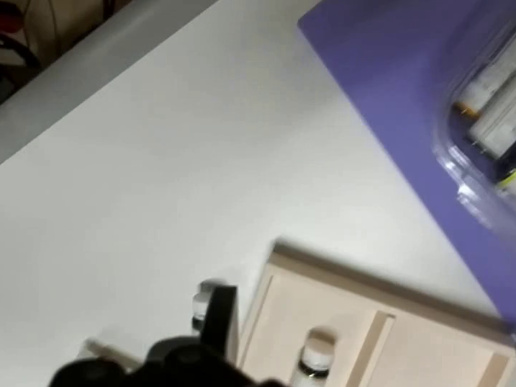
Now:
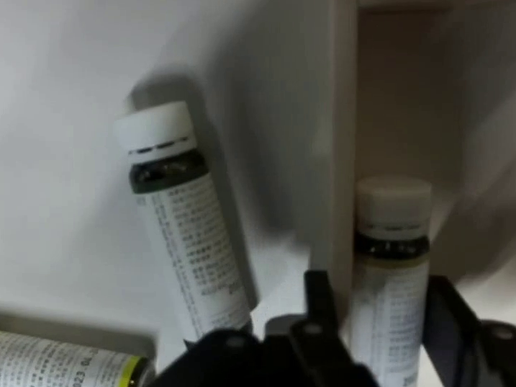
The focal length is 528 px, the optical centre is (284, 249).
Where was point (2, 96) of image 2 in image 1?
[146, 267]
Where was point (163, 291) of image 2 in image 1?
hidden
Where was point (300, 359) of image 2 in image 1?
on the gripper
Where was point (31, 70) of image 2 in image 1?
[162, 262]
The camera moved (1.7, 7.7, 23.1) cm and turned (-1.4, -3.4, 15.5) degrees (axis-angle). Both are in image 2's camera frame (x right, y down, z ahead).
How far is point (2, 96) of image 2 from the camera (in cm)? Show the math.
In image 1: (146, 267)
Lens distortion: small
Corrected for the turn = (146, 267) rotated by (1.4, 3.4, -15.5) degrees = (187, 286)
Shift in y = 286 - 96 = 190 px
Pixels from centre = 286 - 249 = 37 px
Depth = (focal length · move down - pixels from centre · move ahead) / shift = (528 · 7.7 - 37 · 23.1) / 190 = (4065.6 - 854.7) / 190 = 3210.9 / 190 = 16.9 cm
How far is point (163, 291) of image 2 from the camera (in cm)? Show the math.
In image 1: hidden, so can't triangulate
Depth ≈ 18.7 cm
